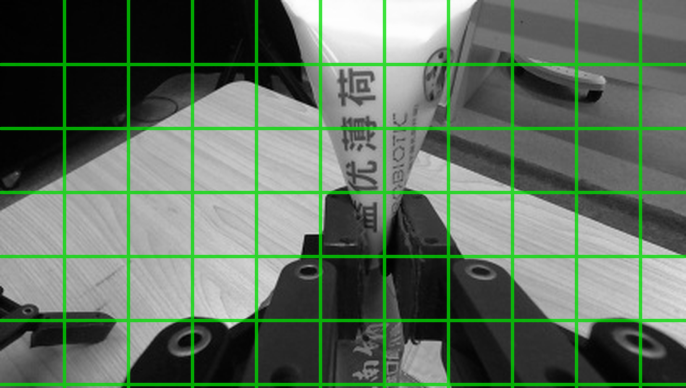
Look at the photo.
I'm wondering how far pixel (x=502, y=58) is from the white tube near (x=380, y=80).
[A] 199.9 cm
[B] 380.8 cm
A
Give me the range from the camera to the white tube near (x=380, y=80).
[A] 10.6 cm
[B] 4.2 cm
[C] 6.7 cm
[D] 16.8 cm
C
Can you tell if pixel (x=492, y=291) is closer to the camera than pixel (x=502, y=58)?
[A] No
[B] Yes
B
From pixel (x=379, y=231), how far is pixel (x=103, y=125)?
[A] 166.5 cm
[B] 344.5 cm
A
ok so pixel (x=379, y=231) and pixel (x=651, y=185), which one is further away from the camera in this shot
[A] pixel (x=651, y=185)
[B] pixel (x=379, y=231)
A
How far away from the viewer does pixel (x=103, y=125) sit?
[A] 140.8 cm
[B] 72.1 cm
A
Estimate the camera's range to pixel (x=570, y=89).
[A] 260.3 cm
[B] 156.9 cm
B
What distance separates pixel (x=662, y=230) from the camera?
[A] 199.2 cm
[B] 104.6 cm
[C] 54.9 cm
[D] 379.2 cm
B
